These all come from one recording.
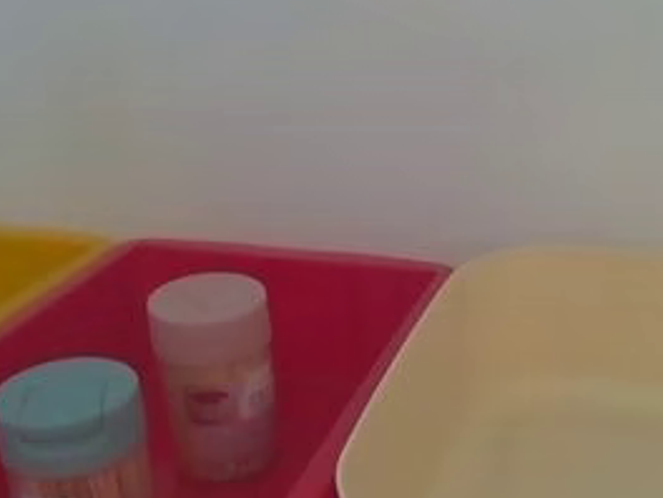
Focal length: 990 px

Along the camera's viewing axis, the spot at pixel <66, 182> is 0.628 m out.
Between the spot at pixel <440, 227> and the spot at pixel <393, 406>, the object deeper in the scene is the spot at pixel <440, 227>.
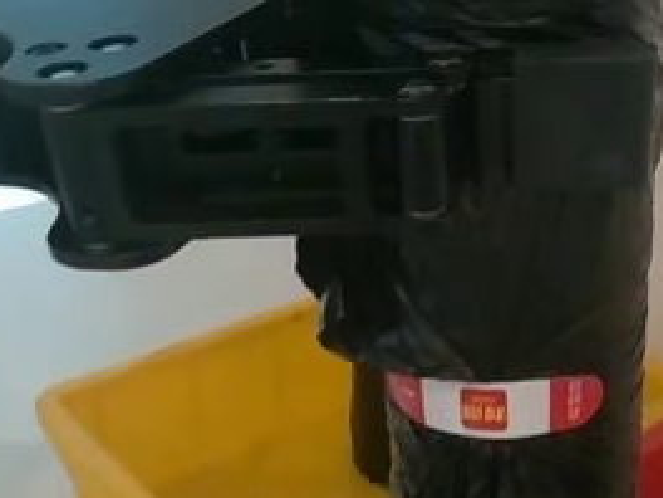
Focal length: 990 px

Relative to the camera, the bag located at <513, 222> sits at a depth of 0.135 m.
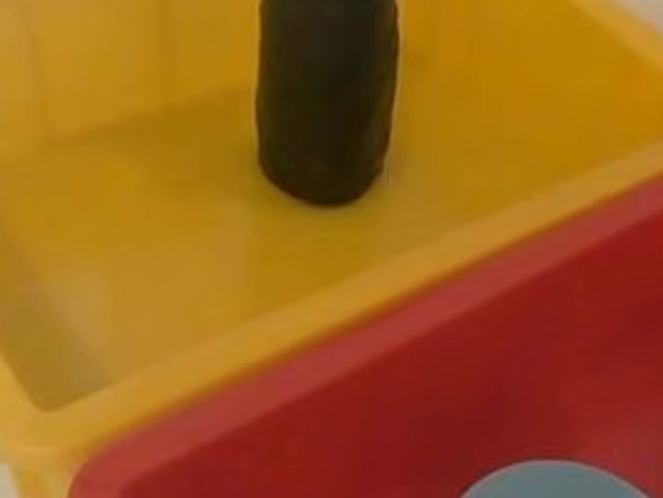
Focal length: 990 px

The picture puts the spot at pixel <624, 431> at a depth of 0.299 m.
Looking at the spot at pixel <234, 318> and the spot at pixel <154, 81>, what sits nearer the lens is the spot at pixel <234, 318>.
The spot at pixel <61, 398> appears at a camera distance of 0.301 m.
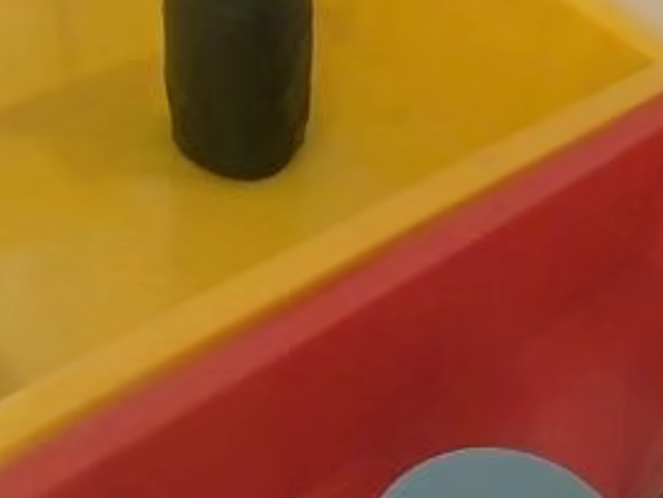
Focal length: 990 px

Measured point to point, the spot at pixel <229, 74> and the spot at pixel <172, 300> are 0.071 m apart.
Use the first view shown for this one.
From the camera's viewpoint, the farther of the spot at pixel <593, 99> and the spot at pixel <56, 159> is the spot at pixel <56, 159>.
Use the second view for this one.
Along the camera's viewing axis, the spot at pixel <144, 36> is 0.135 m out.
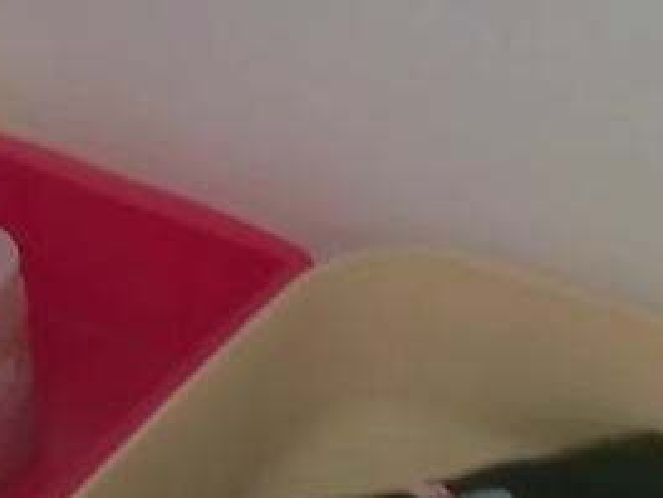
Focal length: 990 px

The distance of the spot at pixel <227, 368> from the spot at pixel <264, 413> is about 0.037 m.
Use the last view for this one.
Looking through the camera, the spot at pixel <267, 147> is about 0.443 m away.
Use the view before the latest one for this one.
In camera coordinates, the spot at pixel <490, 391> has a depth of 0.293 m.
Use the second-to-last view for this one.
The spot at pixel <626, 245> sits 0.315 m from the camera.
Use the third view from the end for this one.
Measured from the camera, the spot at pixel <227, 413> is 0.215 m away.
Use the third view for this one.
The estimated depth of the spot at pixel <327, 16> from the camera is 0.298 m.
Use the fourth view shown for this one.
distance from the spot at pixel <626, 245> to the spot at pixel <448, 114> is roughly 0.093 m
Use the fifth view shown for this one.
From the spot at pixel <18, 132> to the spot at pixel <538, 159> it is 0.269 m.
